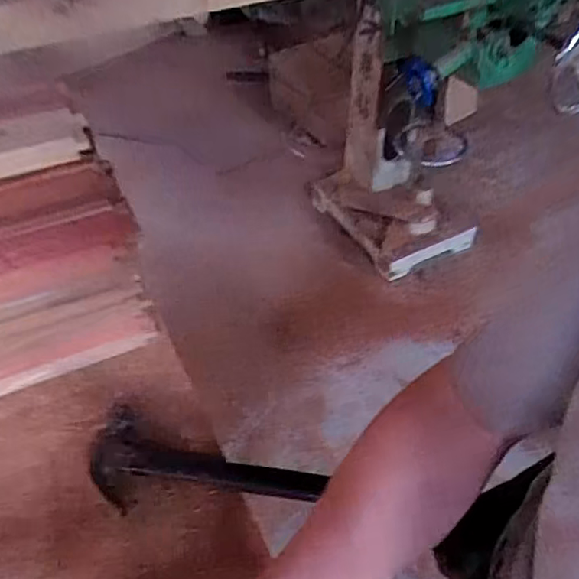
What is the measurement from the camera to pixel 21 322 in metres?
0.687

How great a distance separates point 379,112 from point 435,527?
5.313 ft

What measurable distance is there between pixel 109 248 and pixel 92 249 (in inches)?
0.82

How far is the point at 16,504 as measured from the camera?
619mm

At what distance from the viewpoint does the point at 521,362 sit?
13.15 inches

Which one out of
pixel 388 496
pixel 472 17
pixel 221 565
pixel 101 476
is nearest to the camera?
pixel 388 496

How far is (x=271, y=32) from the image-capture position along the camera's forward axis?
2.728 metres

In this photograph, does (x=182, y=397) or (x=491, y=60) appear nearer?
(x=182, y=397)

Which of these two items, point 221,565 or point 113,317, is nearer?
point 221,565

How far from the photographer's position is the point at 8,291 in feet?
2.139

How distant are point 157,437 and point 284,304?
107.6cm

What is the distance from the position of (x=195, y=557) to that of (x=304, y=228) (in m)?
1.507

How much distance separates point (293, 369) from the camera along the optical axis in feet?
5.403

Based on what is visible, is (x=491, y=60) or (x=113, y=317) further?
(x=491, y=60)

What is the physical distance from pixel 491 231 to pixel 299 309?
0.767 metres

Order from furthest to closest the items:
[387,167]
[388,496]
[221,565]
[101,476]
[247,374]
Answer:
[387,167], [247,374], [101,476], [221,565], [388,496]

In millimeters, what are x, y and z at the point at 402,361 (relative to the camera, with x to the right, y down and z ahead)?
(347, 229, 1682)

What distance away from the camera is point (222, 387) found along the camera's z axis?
1548mm

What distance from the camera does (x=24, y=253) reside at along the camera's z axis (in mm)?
637

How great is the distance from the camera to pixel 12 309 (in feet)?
2.199

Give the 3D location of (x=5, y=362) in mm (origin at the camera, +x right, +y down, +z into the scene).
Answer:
(-362, 98, 710)

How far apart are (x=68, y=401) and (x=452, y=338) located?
1.289m

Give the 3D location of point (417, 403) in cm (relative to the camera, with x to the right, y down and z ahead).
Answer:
(9.2, 8.4, 39.2)
